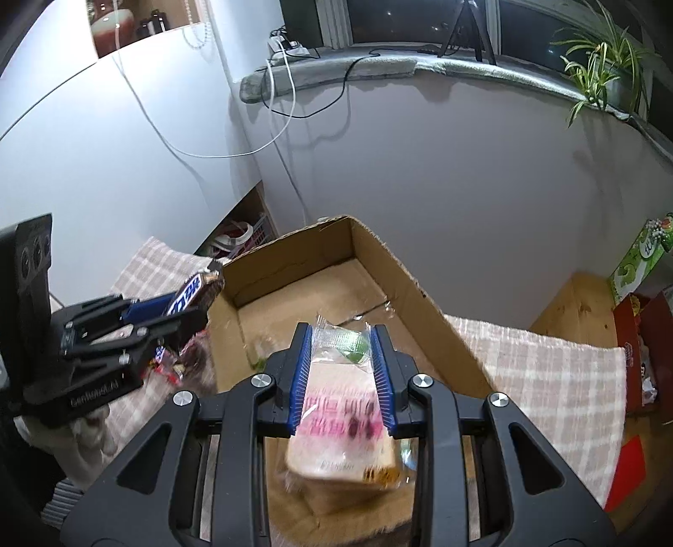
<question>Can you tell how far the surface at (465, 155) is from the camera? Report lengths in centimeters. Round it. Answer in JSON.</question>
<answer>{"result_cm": 45}</answer>
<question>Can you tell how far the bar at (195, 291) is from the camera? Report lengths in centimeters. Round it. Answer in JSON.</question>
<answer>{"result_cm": 16}</answer>
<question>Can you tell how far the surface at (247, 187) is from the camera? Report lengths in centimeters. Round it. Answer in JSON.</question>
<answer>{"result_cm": 70}</answer>
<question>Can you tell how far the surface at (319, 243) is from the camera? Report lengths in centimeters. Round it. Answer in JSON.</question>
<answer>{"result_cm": 28}</answer>
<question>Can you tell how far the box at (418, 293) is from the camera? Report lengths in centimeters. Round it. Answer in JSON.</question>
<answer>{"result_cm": 20}</answer>
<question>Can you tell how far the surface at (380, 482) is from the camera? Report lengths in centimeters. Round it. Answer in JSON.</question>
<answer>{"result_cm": 12}</answer>
